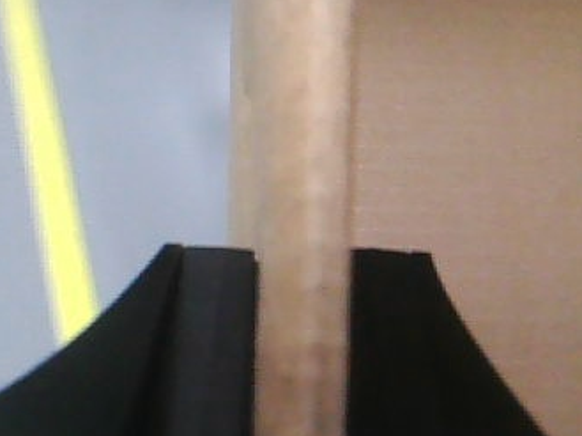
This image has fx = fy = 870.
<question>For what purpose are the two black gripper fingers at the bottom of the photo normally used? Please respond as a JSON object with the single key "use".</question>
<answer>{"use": "grasping and holding objects"}</answer>
<question>how much behind the spot at pixel (291, 280) is the spot at pixel (122, 80)
(in cm) Round it. Number only.</question>
<answer>128</answer>
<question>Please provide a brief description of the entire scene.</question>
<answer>The photo is a blurry close-up in which a pale tan vertical strip, resembling an edge or post, runs down the middle between two black gripper fingers. A plain brown, cardboard-like surface fills the right side. On the left is a grey surface crossed by a bright yellow stripe.</answer>
<question>Say whether the spot at pixel (405, 234) is located less than 70 centimeters from the camera that shot this. Yes or no?</question>
<answer>Yes.</answer>
<question>The spot at pixel (329, 158) is how far from the camera (cm)? Round it. Number only.</question>
<answer>10</answer>
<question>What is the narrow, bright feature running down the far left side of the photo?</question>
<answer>It is a yellow stripe on a grey surface.</answer>
<question>Along the viewing direction, how far away is the box located at (577, 249) (cm)? Round it. Number only.</question>
<answer>32</answer>
